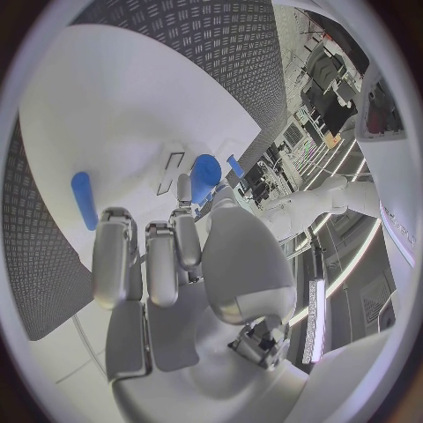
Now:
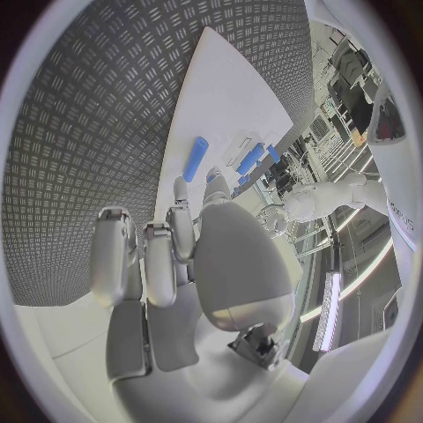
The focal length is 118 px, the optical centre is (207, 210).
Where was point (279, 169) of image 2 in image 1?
[254, 178]
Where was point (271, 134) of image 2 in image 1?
[230, 144]
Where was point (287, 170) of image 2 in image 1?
[263, 178]
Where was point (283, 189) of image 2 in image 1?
[259, 198]
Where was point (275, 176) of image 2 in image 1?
[251, 185]
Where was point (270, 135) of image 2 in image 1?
[226, 145]
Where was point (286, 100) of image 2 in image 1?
[242, 94]
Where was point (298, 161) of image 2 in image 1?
[272, 169]
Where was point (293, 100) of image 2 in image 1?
[253, 96]
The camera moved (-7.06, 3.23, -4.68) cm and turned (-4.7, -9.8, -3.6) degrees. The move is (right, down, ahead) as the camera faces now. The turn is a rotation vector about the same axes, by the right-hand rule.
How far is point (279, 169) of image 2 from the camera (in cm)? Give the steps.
Same point in image 1: (254, 178)
Lens distortion: too large to triangulate
Estimated depth ≈ 157.0 cm
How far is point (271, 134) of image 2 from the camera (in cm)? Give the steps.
Same point in image 1: (230, 144)
Lens distortion: too large to triangulate
Estimated depth ≈ 23.2 cm
